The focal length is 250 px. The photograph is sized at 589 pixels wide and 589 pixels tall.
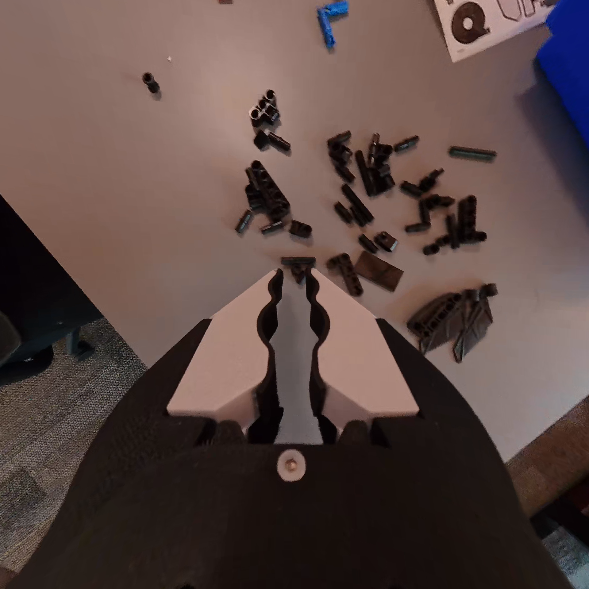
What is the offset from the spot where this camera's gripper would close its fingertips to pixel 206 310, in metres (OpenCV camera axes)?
(-0.062, 0.026, 0.019)

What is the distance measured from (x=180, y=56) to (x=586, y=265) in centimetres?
31.9

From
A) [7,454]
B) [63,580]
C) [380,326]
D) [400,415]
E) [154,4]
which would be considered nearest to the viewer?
[63,580]

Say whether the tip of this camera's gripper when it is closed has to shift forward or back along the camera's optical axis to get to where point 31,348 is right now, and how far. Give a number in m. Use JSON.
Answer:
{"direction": "forward", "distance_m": 0.308}

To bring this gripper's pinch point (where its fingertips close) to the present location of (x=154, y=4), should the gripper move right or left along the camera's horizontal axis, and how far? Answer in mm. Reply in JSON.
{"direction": "left", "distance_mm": 95}

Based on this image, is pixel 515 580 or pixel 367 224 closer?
pixel 515 580

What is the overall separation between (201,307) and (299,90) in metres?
0.164

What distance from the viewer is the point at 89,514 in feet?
0.150

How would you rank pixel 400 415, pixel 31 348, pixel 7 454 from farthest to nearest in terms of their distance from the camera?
1. pixel 7 454
2. pixel 31 348
3. pixel 400 415

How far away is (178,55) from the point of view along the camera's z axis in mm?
167

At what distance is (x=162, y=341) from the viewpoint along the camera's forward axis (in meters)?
0.171

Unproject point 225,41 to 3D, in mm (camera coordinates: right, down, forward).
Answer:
(-47, -172, 168)

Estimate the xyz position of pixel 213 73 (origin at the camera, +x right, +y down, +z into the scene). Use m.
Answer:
(-0.055, -0.151, 0.168)

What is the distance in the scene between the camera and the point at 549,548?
95.7 centimetres

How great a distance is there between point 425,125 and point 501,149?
56 millimetres

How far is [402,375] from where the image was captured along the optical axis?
0.073m

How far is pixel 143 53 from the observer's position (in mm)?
167

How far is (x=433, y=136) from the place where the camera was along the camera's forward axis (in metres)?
0.173

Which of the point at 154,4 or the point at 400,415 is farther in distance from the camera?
the point at 154,4

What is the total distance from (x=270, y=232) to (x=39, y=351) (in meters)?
0.626

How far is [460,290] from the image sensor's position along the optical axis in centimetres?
17.6

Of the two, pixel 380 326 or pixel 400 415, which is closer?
pixel 400 415

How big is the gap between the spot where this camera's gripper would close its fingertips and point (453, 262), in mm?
115

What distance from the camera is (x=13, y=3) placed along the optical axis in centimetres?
16.3

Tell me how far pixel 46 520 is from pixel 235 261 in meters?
1.442

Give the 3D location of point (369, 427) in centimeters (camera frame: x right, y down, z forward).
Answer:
(1.9, 3.4, 6.3)

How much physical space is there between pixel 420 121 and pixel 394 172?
0.132 ft
